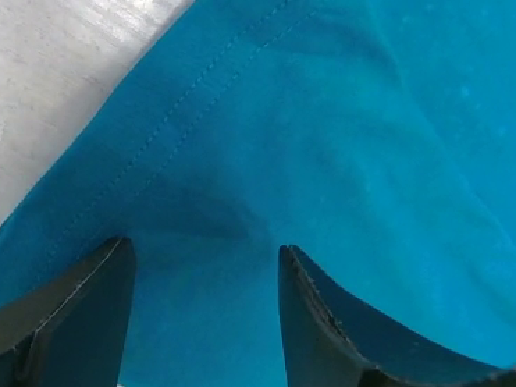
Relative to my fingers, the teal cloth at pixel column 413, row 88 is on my right.
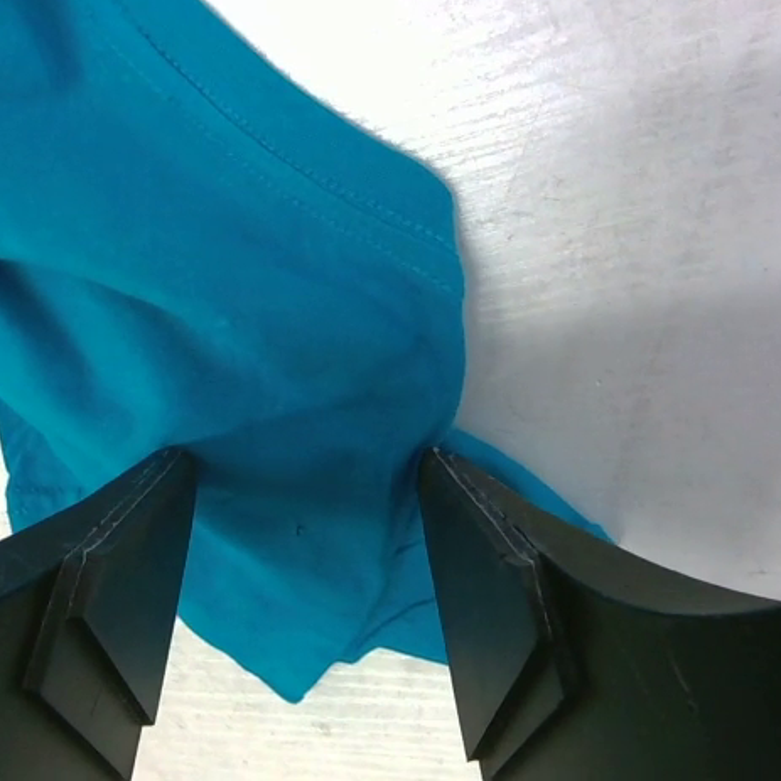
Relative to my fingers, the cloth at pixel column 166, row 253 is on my left.
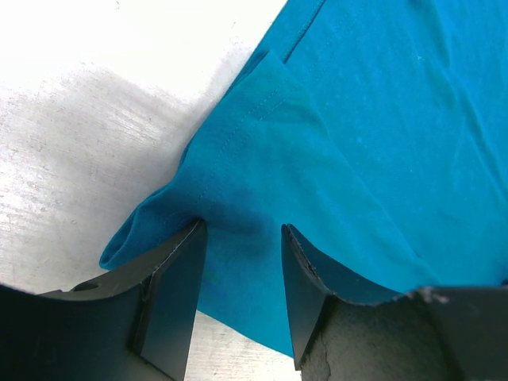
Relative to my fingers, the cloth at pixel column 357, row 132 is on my right.
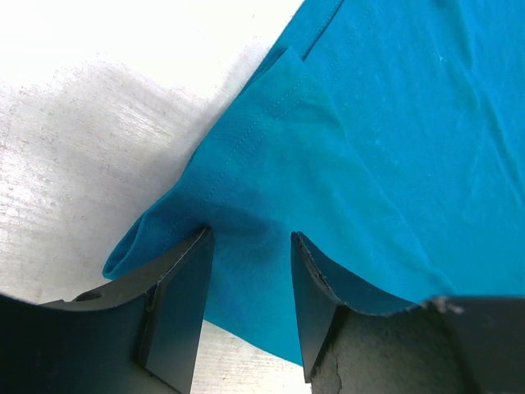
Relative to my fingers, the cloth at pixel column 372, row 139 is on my right.
